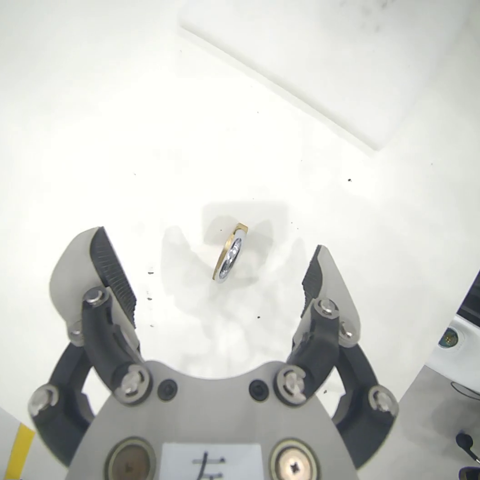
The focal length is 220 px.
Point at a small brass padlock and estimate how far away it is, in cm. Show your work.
Pixel: (228, 255)
Edge pixels: (217, 281), (243, 224)
Size in pixels = √((243 − 217)² + (281 − 224)²) = 63 px
Physical size ≈ 5.3 cm
Distance = focal length × physical size ÷ size in pixels = 220 × 5.3 ÷ 63 = 18.5 cm
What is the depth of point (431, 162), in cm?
17.1
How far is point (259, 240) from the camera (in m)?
0.186
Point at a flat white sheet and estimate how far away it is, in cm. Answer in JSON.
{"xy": [289, 82], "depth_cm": 17.3}
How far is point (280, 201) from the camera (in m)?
0.182
